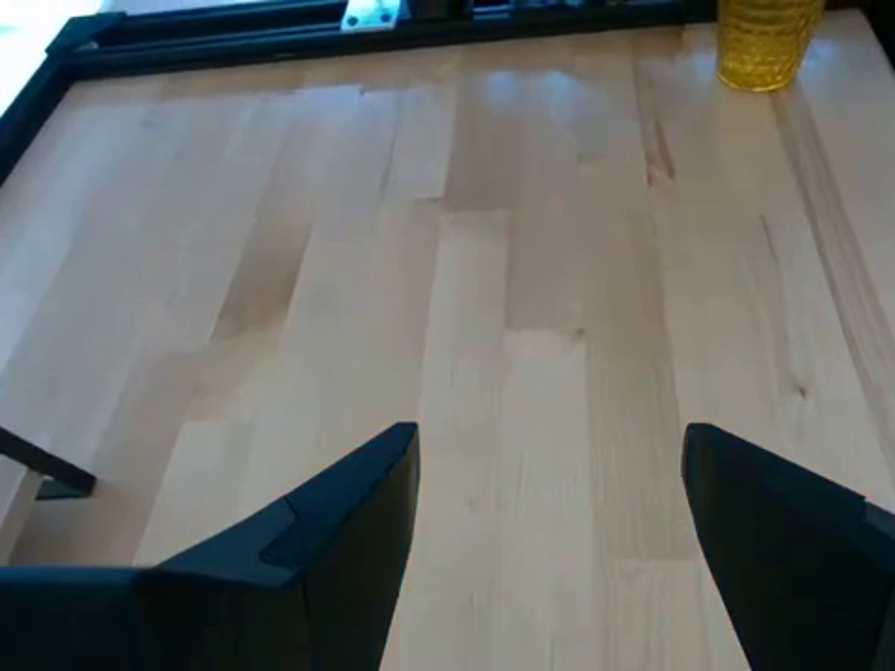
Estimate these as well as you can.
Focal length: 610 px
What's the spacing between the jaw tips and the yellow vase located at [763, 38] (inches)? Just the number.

16.7

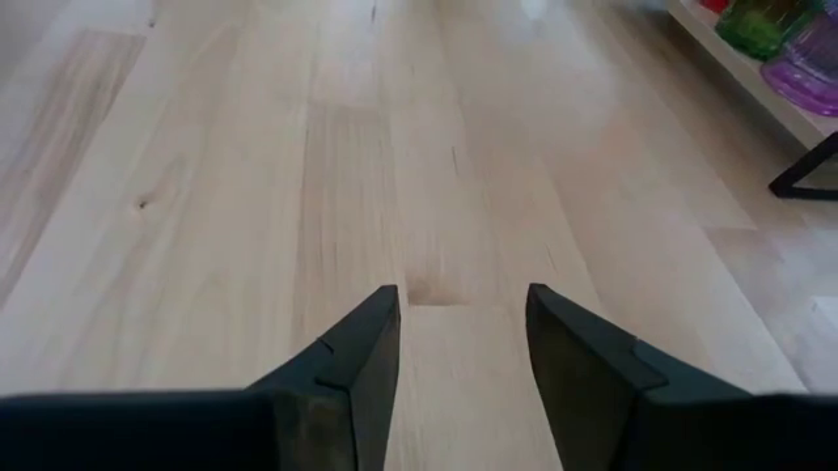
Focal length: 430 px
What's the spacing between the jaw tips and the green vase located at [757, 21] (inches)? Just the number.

15.1

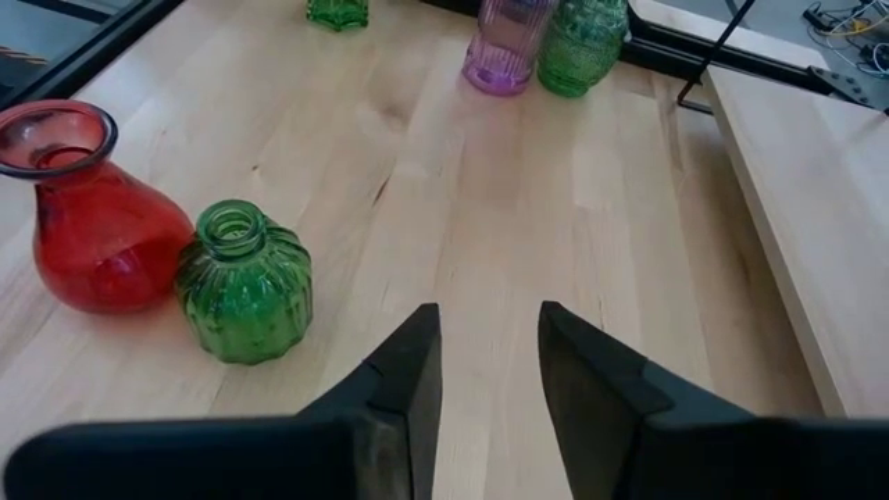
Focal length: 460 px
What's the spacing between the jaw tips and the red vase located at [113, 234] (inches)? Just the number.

7.6

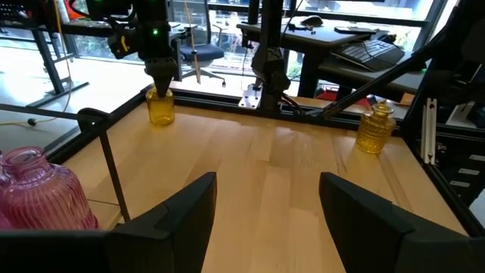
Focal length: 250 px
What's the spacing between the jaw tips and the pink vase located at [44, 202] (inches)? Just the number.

9.3

